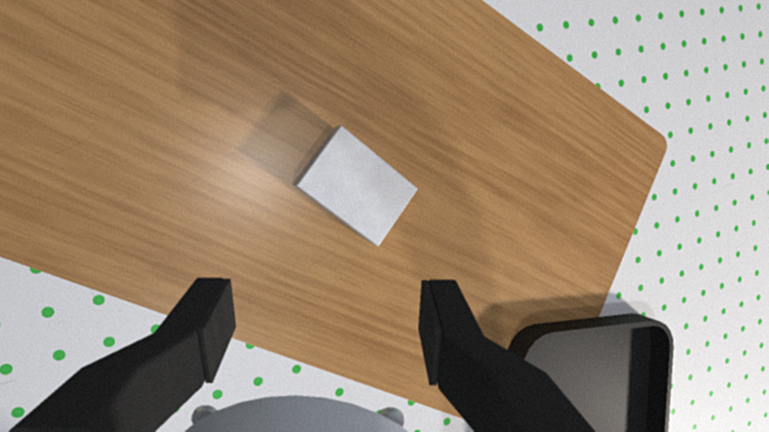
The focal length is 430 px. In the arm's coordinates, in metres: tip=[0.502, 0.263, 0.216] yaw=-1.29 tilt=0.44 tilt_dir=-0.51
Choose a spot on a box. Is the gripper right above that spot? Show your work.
Box: pixel (355, 185)
Going straight down, the gripper lands at: (266, 233)
Gap right in the image ≈ 0.062 m
Gap up in the image ≈ 0.035 m
Image right, in the arm's axes = (cos(yaw), sin(yaw)) = (cos(-1.29), sin(-1.29)) = (0.277, -0.961)
Image up, in the arm's axes = (-sin(yaw), cos(yaw)) = (0.961, 0.277)
Move = gap right * image right + gap up * image up = 0.062 * (0.277, -0.961) + 0.035 * (0.961, 0.277) = (0.051, -0.050) m
Goal = tip + move = (0.502, 0.263) + (0.051, -0.050) = (0.553, 0.213) m
Length of the move = sqrt(0.051^2 + (-0.050)^2) = 0.071 m
Lined up (within 0.02 m)? 0.071 >= 0.02, so no
